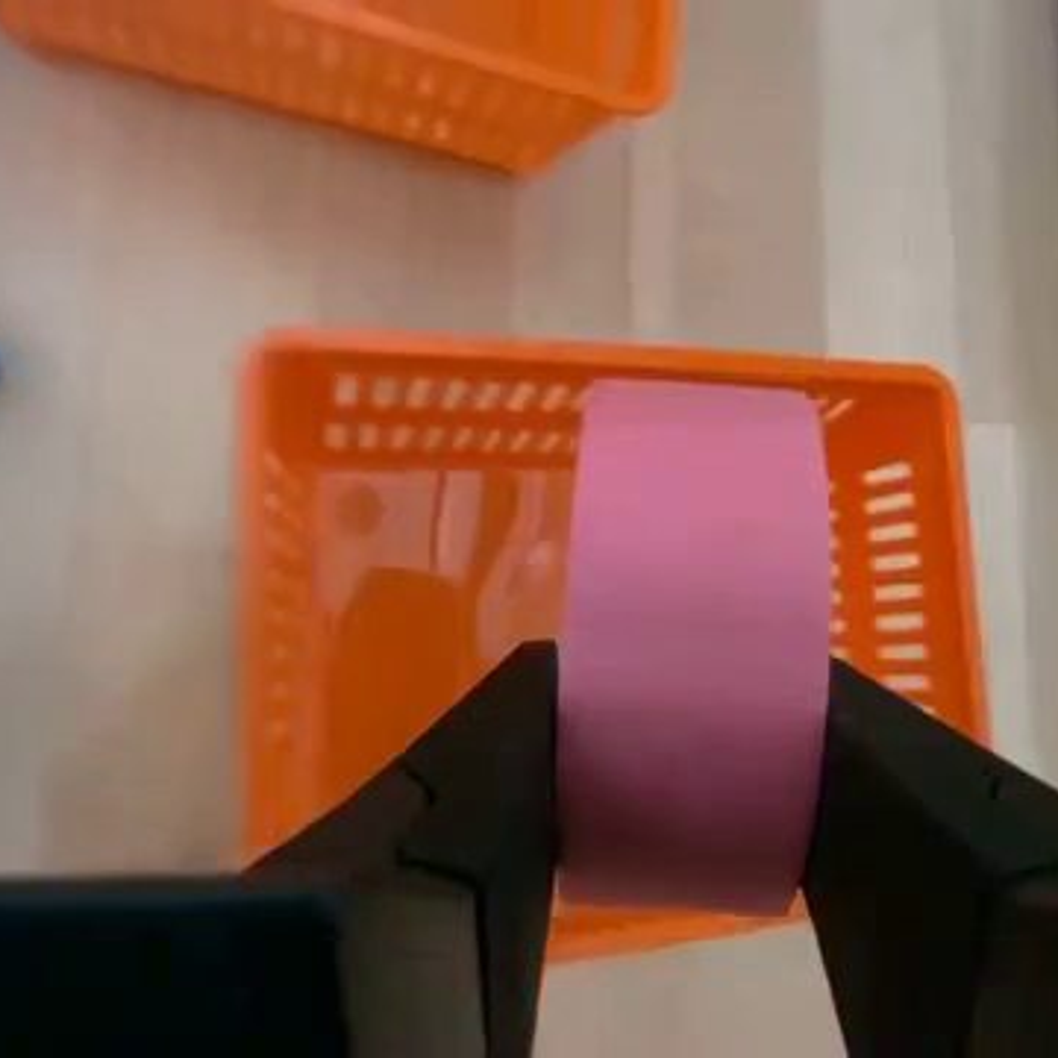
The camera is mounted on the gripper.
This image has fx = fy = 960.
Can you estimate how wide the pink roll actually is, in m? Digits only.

0.023

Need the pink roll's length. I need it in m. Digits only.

0.053

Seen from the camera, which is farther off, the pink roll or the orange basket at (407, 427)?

orange basket

